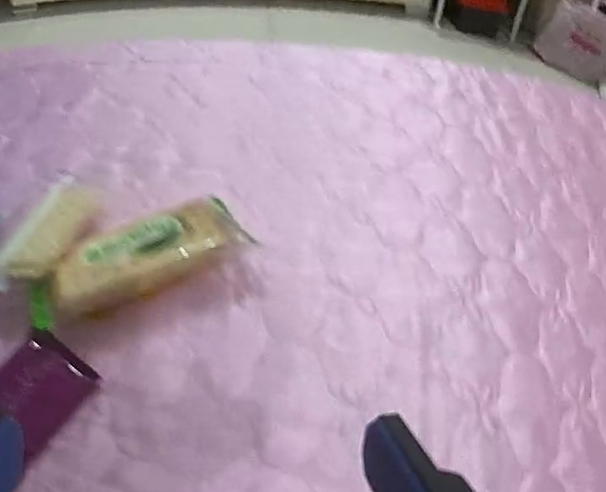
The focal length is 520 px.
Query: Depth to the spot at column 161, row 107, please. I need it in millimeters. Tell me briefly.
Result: 409mm or so.
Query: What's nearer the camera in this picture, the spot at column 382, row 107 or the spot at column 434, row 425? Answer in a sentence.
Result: I'd say the spot at column 434, row 425.
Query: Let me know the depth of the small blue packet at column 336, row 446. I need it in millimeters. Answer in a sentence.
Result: I'd need a view that shows the small blue packet, and this one doesn't.
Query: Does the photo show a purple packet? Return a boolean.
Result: true
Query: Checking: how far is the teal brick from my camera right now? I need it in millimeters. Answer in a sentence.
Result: I don't see any teal brick in this image.
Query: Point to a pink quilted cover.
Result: column 358, row 215
